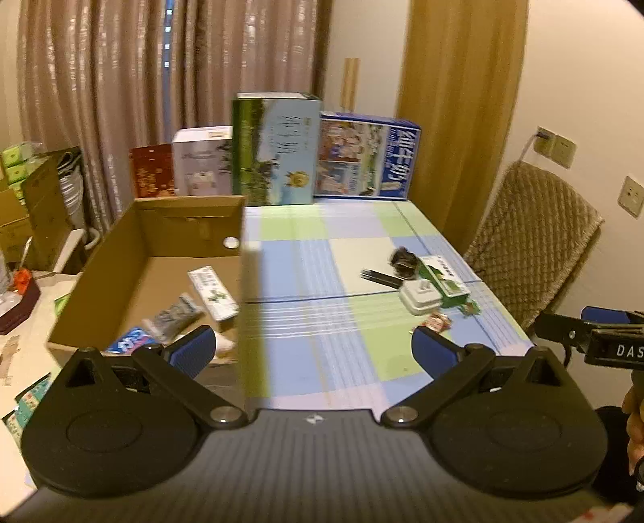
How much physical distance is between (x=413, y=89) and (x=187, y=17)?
1.157 meters

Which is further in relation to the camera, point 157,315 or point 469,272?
point 469,272

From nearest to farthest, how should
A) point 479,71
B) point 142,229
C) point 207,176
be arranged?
point 142,229 < point 207,176 < point 479,71

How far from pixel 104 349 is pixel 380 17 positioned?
3.740ft

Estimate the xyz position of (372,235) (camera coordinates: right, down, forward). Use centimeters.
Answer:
(13.1, -4.3, 67.7)

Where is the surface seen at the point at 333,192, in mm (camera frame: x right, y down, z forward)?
(50, -169, 803)

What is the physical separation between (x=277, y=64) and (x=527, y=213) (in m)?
1.343

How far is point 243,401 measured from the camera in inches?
10.96

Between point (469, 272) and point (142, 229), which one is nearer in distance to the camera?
point (142, 229)

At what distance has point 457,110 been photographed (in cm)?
81.4

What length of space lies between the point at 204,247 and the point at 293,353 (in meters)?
0.270

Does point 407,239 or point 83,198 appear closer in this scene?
point 407,239

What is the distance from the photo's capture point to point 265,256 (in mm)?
586

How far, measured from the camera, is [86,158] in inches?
48.18

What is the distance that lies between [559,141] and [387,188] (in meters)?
0.635

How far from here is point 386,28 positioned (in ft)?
2.407

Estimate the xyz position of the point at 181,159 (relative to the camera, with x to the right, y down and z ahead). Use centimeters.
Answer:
(-30.3, -21.8, 61.5)

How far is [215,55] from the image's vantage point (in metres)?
1.197

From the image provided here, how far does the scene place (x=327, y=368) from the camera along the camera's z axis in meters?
0.391

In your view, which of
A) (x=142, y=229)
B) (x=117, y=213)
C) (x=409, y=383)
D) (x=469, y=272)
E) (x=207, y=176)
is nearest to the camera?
(x=409, y=383)

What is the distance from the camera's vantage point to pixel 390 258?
0.585 m

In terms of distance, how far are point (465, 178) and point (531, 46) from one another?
2.000ft

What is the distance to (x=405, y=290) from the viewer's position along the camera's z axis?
1.664 ft
